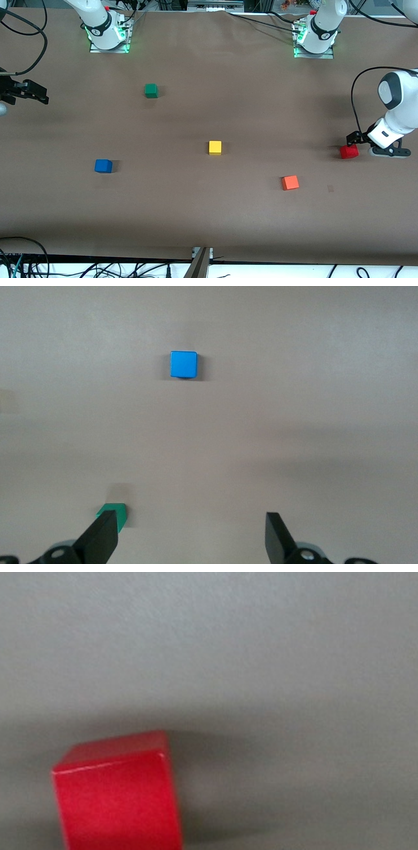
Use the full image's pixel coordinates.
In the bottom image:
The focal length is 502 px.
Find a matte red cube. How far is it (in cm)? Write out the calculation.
Position in the image: (116, 801)
Endpoints: (59, 813), (176, 793)
Apparent span = √((176 - 59)² + (813 - 793)²) = 119 px
Actual span ≈ 5.0 cm
Depth = focal length · actual span / apparent span = 502 · 5.0 / 119 = 21.1 cm
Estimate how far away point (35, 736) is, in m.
0.26
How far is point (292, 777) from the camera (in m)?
0.26
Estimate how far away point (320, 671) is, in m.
0.26
